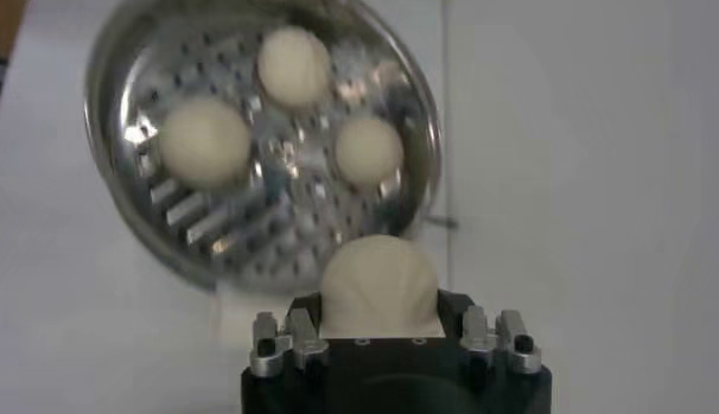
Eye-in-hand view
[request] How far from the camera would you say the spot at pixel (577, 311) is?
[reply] 0.422 m
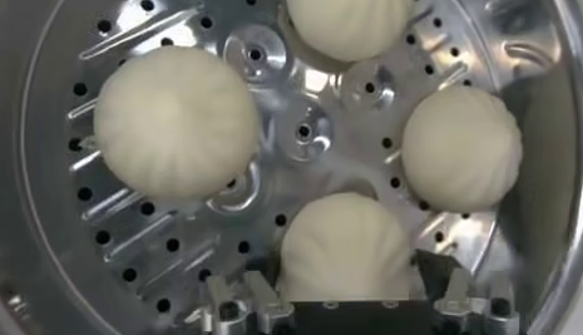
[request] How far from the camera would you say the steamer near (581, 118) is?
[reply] 0.221 m
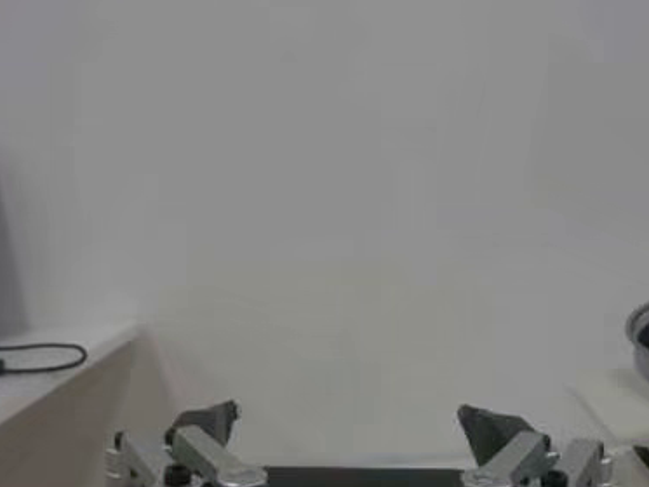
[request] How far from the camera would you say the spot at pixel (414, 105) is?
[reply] 0.629 m
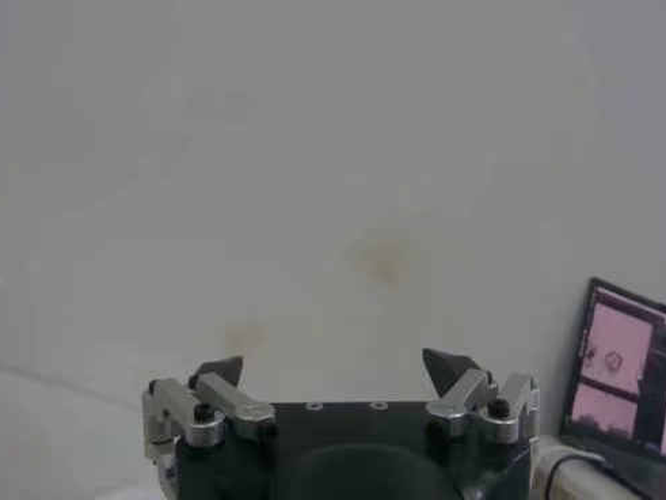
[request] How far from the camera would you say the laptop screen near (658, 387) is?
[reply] 0.729 m
